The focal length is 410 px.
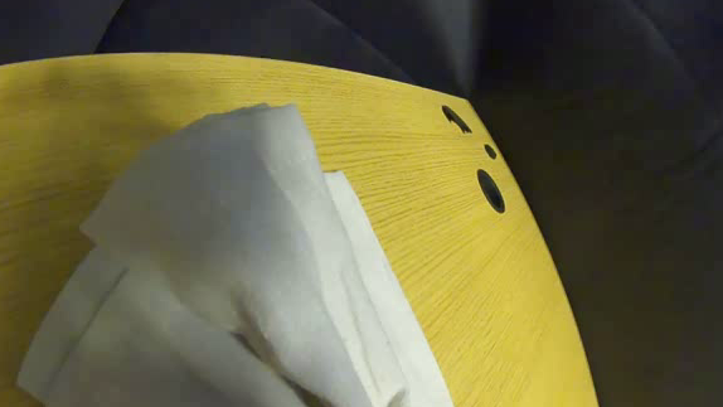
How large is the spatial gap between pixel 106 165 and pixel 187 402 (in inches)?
3.91

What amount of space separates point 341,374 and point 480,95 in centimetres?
52.8

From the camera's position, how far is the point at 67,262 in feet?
0.330

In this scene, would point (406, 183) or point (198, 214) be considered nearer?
point (198, 214)

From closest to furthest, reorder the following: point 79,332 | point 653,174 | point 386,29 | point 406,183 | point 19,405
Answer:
point 19,405 → point 79,332 → point 406,183 → point 653,174 → point 386,29

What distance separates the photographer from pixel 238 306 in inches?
4.37

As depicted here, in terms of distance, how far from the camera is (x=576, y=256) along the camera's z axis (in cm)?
48.4

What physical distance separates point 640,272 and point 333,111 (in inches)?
16.25

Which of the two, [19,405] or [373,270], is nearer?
[19,405]

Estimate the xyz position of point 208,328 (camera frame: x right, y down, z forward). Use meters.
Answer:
(-0.047, 0.041, 0.110)

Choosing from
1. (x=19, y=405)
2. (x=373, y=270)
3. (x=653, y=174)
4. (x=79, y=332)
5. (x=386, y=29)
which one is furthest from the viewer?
(x=386, y=29)

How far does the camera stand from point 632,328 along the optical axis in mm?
424

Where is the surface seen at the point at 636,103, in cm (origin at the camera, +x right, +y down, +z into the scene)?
(29.3, -14.9, 36.0)

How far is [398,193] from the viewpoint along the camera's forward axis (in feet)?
0.882

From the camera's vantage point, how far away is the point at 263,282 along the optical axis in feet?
0.375

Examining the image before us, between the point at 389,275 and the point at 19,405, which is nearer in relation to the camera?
the point at 19,405

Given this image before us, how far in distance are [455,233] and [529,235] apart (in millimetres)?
218

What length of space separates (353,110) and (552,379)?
13.84 inches

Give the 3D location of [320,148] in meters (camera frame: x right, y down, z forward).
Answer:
(-0.022, -0.037, 0.228)

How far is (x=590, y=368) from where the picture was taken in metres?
0.481

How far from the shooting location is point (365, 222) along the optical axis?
21.8 cm

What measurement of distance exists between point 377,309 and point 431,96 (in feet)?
1.072

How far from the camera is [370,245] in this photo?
0.211 meters
